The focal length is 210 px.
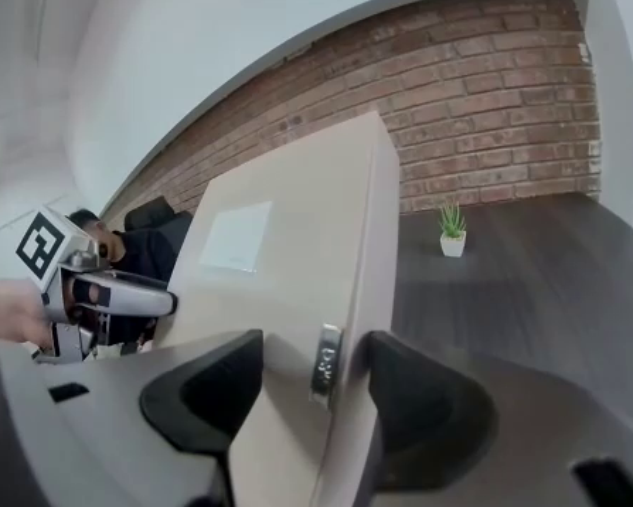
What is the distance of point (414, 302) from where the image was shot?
394mm

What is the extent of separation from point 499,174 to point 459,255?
0.371 m

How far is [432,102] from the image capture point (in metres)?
0.514

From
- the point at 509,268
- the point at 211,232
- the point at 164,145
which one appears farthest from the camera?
the point at 164,145

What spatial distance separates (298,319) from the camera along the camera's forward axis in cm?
10.8

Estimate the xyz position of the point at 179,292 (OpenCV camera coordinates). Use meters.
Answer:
(-0.121, 0.037, 0.171)

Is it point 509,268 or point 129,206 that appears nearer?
point 509,268

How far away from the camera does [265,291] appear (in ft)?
0.401

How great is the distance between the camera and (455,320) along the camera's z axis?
0.323m

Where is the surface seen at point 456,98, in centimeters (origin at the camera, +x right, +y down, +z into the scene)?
(42.8, -45.5, 47.6)

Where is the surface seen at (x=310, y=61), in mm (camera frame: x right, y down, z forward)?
(-19, -668, 577)

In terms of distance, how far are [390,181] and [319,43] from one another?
30.74 inches

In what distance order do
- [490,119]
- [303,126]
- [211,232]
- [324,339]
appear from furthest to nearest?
[303,126], [490,119], [211,232], [324,339]

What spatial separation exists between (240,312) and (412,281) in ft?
1.333

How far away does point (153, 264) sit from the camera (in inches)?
31.85

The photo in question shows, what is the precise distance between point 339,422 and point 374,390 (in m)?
0.023

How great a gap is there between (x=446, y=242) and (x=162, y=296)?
0.522m

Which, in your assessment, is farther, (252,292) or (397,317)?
(397,317)

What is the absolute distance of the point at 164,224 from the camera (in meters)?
1.166

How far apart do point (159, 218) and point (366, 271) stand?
1.467m

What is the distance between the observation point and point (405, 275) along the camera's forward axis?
1.531 ft

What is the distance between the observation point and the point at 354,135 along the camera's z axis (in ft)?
0.395

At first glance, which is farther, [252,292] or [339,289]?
[252,292]
